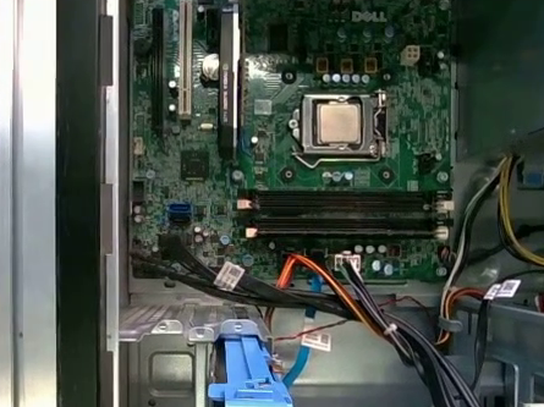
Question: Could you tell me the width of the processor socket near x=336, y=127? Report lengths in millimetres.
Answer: 70 mm

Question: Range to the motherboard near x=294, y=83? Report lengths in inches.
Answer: 14.4 in

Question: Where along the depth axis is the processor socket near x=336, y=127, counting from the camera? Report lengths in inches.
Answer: 14.3 in

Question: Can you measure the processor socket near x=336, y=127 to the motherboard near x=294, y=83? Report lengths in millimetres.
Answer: 47 mm

